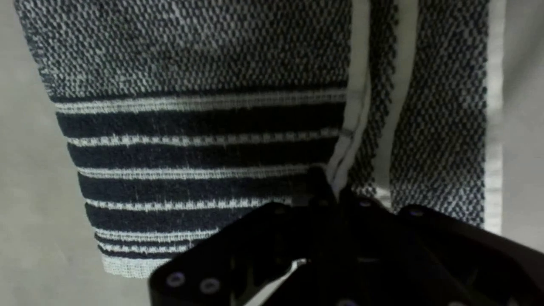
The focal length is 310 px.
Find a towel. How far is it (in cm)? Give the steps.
Position in the image: (216, 94)
Edge pixels: (66, 138), (499, 138)
Size in pixels = 499 - 66 = 433 px
Physical size ≈ 21.8 cm
Distance from the camera = focal length * physical size / size in pixels = 310 * 21.8 / 433 = 15.6 cm
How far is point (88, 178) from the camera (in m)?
0.18
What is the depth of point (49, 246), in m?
0.27
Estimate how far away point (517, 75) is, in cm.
14.1
